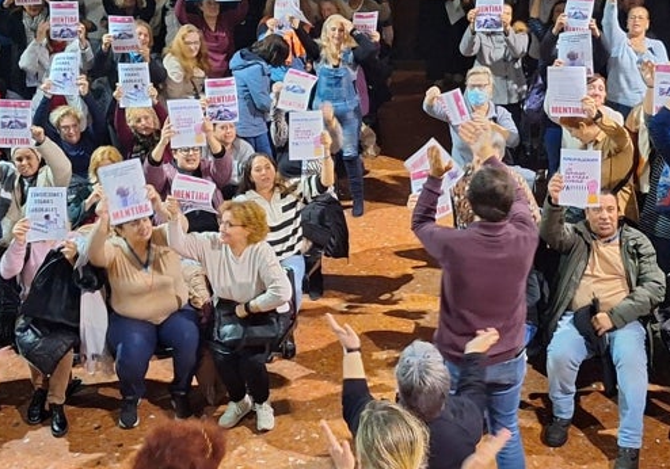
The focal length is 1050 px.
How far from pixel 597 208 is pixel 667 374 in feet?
4.95

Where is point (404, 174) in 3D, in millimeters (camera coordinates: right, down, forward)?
(619, -537, 9210)

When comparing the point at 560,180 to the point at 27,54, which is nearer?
the point at 560,180

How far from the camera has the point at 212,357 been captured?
5654mm

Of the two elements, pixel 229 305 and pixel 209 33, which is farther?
pixel 209 33

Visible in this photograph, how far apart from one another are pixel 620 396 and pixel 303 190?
224 cm

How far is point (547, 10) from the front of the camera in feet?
28.2

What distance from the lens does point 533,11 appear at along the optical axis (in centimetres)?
826

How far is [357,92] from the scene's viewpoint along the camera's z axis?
25.6ft

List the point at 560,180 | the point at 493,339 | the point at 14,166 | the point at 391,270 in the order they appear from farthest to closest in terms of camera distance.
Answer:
the point at 391,270, the point at 14,166, the point at 560,180, the point at 493,339

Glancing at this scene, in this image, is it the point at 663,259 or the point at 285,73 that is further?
the point at 285,73

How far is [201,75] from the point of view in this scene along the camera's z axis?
23.6 ft

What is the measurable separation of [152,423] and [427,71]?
5.69 meters

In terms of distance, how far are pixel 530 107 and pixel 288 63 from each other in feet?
5.90

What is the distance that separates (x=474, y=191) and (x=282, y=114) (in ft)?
10.2

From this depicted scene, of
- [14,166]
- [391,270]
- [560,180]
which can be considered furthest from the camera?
[391,270]

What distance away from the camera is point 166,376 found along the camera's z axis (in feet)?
20.3

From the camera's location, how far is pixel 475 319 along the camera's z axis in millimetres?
4221

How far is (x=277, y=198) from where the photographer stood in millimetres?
5740

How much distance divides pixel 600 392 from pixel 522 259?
1914 millimetres

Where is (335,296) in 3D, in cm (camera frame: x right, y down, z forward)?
(1, 40, 702)

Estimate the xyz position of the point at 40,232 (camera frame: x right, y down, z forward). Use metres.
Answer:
(-1.46, -0.02, 5.33)

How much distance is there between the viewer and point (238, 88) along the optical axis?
688 centimetres
